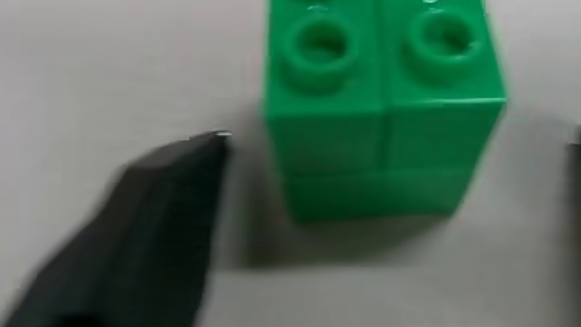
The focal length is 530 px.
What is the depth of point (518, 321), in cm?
8.3
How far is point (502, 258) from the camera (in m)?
0.09
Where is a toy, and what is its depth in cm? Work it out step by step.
Location: (387, 92)
Endpoints: (267, 77), (499, 71)
Size in the image = sqrt((499 - 267)^2 + (77 - 71)^2) = 232 px
Actual size: about 3.2 cm
Depth = focal length * actual size / size in the image = 530 * 3.2 / 232 = 7.3 cm
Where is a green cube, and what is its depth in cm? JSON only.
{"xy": [324, 102], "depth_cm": 6.9}
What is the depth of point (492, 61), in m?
0.07
